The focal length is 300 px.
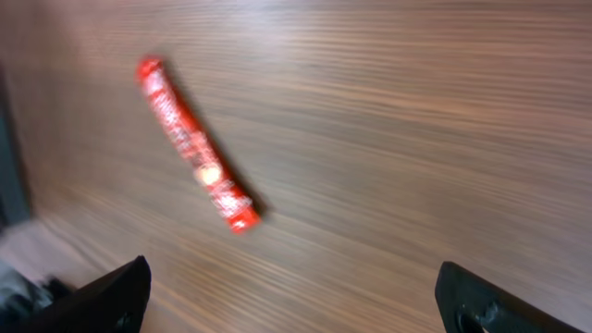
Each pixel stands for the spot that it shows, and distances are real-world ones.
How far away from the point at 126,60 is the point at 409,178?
0.243m

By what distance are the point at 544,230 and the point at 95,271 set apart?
49.2 cm

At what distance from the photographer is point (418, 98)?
154mm

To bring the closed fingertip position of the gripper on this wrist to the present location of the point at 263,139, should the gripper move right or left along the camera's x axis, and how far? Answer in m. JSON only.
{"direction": "left", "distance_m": 0.021}

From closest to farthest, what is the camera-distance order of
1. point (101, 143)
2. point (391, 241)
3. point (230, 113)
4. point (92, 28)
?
1. point (391, 241)
2. point (230, 113)
3. point (92, 28)
4. point (101, 143)

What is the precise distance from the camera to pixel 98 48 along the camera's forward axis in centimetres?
26.5

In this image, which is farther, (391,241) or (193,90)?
(193,90)

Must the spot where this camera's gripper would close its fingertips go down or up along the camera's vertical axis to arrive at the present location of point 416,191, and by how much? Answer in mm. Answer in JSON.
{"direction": "up", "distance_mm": 20}

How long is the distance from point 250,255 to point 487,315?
7.94 inches

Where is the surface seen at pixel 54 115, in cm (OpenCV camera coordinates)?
(-27.3, -5.8, 33.9)

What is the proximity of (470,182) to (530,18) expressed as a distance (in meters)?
0.077

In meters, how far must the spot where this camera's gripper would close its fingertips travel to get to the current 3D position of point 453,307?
0.047

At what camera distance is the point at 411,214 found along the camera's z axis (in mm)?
174

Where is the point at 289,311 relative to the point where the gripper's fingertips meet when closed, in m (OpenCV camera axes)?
(-0.003, 0.086, 0.153)

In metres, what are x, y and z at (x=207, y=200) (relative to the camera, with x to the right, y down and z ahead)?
(-0.073, 0.029, 0.255)

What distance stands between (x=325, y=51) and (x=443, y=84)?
0.214 ft

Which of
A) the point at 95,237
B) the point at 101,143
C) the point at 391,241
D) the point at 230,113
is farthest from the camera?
the point at 95,237

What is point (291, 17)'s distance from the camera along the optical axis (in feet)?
0.567

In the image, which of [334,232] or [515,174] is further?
[334,232]

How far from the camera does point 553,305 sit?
15.2cm

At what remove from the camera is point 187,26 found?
8.30 inches

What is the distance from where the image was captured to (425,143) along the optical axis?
15.9 centimetres

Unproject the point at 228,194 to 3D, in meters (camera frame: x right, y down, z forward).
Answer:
(-0.049, 0.022, 0.228)

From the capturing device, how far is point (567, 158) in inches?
5.19

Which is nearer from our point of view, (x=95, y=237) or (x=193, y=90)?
(x=193, y=90)

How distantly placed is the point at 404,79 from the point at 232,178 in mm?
140

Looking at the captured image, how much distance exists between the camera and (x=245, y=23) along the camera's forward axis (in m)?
0.188
